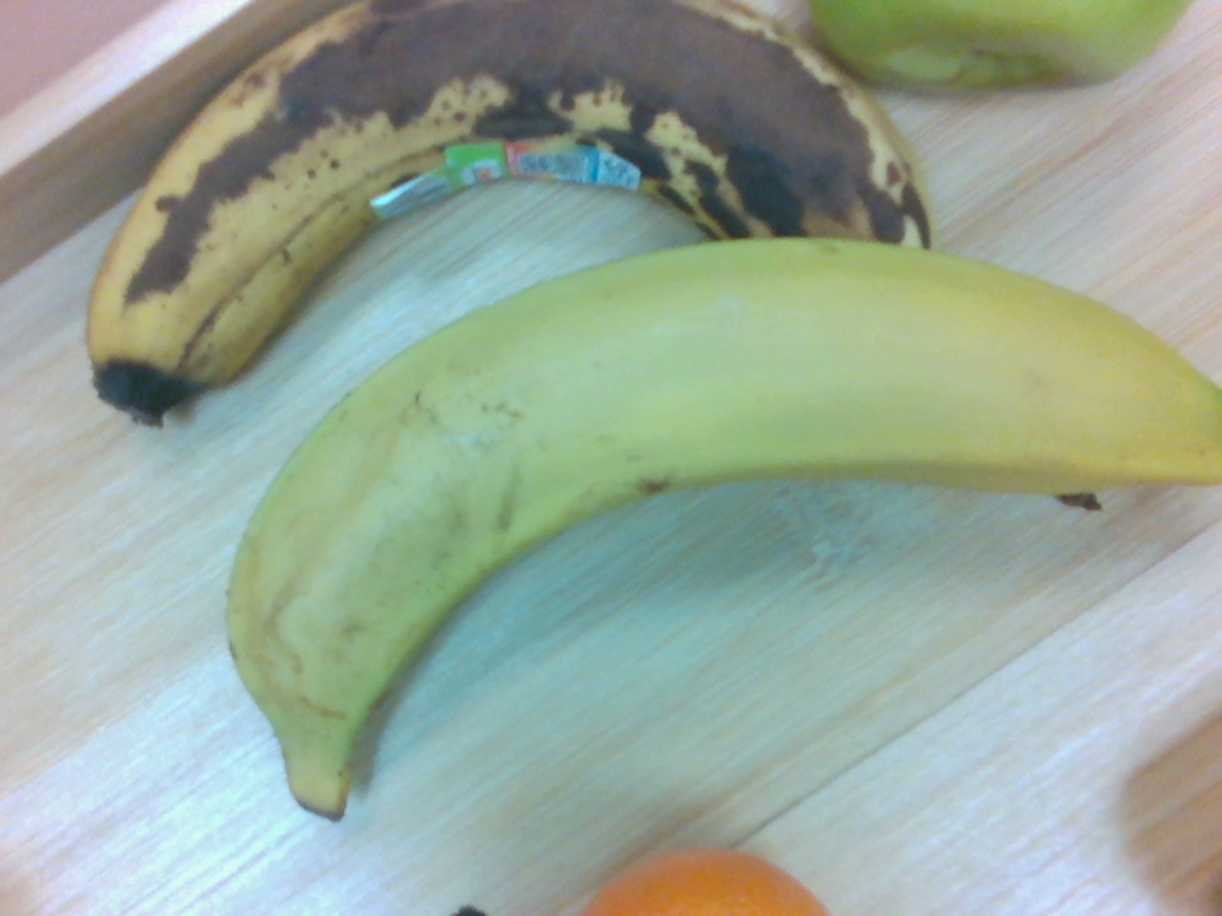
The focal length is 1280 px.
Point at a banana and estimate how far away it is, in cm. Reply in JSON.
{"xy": [734, 124], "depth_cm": 21.8}
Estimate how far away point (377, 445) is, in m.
0.206
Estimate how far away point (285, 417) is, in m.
0.246
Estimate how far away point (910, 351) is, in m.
0.192
